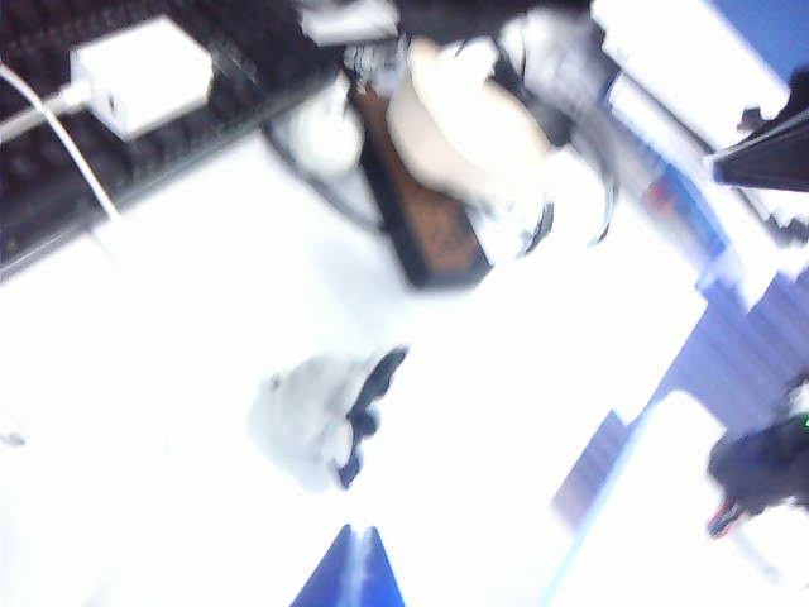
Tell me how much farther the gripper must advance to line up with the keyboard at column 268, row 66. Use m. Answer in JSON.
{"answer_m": 0.411}
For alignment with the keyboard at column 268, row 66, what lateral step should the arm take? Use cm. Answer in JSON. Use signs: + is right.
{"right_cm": -10.7}
